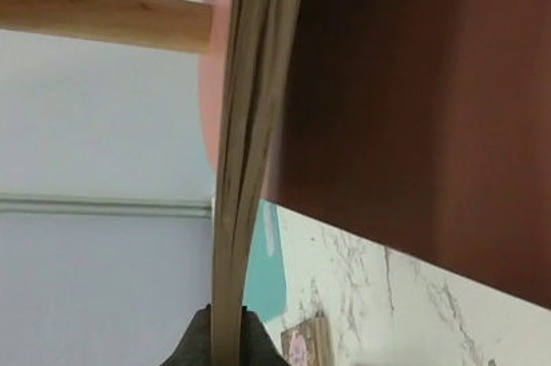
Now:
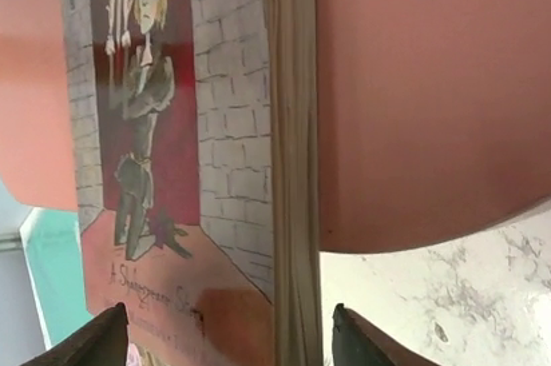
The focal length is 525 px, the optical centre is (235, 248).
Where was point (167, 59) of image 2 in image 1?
moved
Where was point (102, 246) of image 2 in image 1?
moved
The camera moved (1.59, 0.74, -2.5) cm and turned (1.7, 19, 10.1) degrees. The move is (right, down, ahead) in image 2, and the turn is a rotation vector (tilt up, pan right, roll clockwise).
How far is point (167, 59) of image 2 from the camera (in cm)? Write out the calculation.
Same point in image 1: it moved, so can't triangulate
Depth by eye ≈ 13.9 cm
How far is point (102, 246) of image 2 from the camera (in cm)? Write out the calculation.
Same point in image 1: it moved, so can't triangulate
Depth by eye ≈ 19.3 cm
